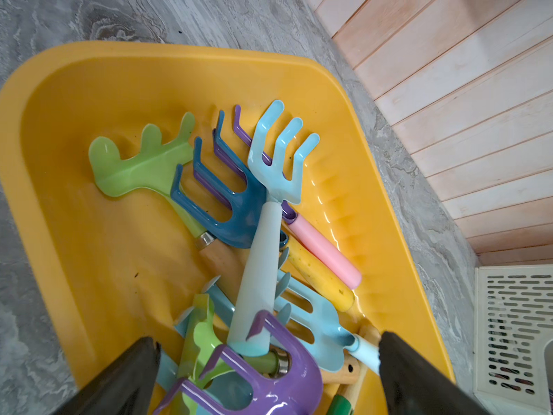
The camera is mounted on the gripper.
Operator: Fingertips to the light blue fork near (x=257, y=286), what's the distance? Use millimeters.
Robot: 52 mm
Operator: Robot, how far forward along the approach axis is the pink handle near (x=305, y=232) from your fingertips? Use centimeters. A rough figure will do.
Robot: 13 cm
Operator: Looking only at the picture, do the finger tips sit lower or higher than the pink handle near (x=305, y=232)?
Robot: lower
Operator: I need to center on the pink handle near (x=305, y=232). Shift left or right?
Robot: right
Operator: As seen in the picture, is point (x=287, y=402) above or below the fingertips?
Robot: below
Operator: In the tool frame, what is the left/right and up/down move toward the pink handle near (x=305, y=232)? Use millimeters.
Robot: 37 mm right, then 28 mm down
